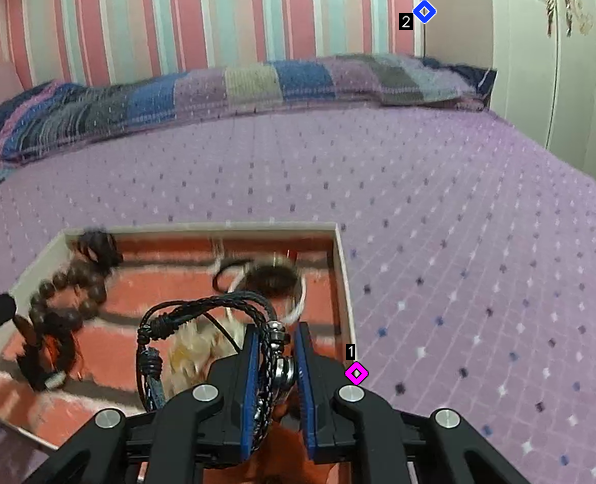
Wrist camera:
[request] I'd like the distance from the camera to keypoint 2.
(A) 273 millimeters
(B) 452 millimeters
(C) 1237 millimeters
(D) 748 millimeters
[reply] C
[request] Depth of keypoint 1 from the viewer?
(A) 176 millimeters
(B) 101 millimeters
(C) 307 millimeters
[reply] A
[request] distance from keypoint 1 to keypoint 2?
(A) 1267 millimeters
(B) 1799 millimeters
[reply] B
